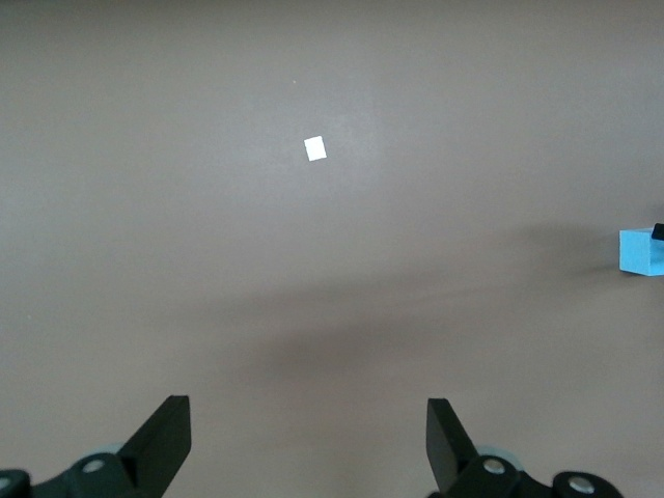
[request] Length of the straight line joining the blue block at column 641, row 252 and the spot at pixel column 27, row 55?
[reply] ~33.9 in
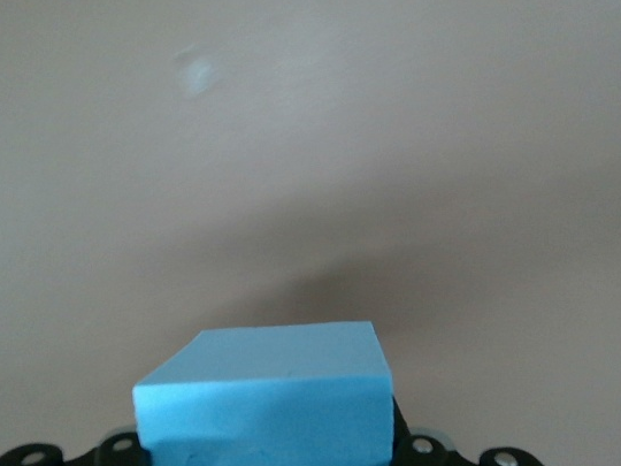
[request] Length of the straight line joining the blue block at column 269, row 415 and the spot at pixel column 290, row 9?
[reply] ~9.8 in
